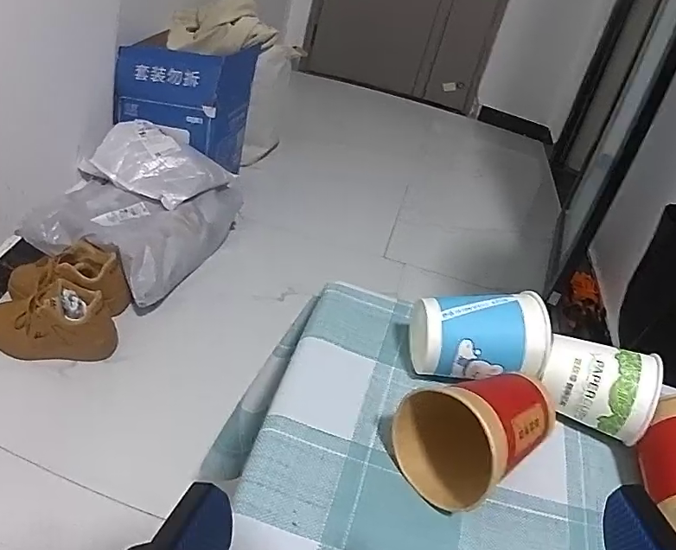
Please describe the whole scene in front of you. In the foreground, paper cups in blue, red, and white with green are lying on a teal and white checked cloth. Beyond it is a pale tiled floor with a pair of brown lace-up shoes, grey plastic packages and a blue cardboard box against the left wall. A closed grey-brown door stands at the far end.
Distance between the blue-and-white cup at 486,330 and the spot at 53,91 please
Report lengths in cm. 105.7 cm
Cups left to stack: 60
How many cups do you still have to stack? 60 cups.
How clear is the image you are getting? It's fairly clear and evenly lit, though fine details look a little soft.
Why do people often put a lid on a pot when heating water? A lid keeps heat and steam in, so the water boils sooner.
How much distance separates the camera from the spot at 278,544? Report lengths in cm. 25.2 cm
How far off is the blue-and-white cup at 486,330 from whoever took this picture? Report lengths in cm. 34.8 cm
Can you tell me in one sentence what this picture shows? Several paper cups lie on their sides on a checked cloth, with brown shoes, plastic parcels and a blue box on the tiled floor behind.
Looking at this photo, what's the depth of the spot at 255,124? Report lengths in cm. 152.2 cm
